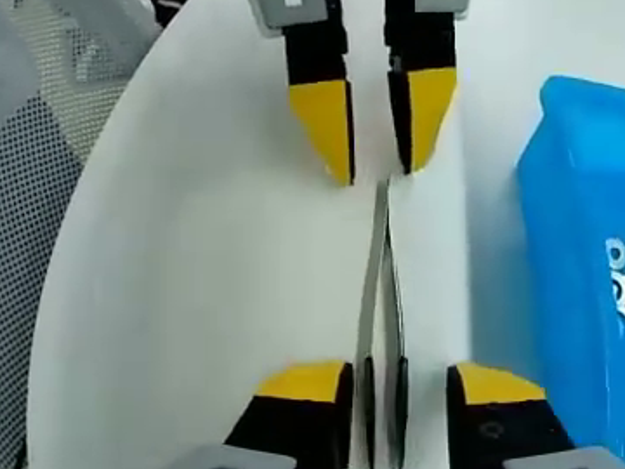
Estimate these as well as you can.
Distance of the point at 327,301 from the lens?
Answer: approximately 14.3cm
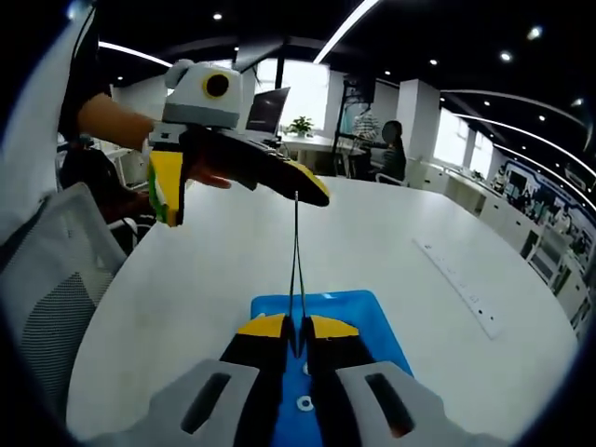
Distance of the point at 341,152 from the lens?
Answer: approximately 211.4cm
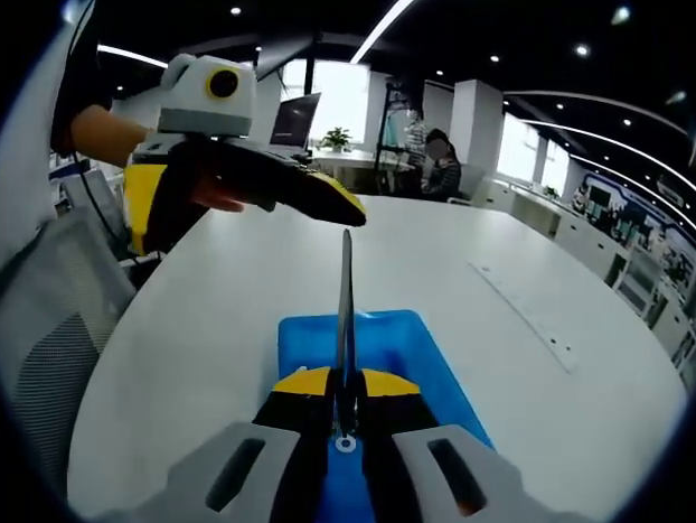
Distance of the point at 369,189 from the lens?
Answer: approximately 264.6cm
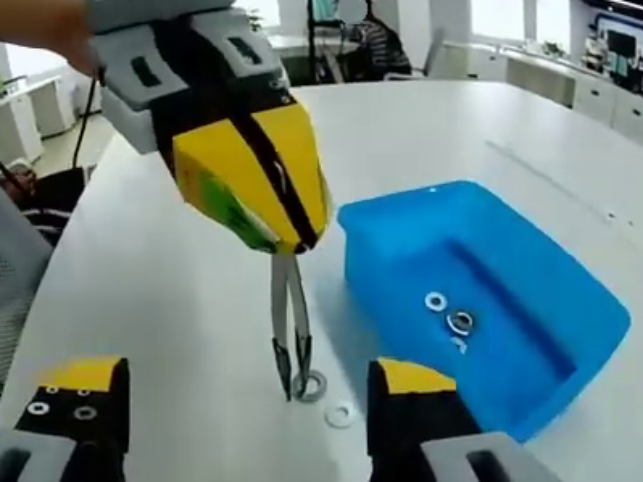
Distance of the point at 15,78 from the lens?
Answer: approximately 262.6cm
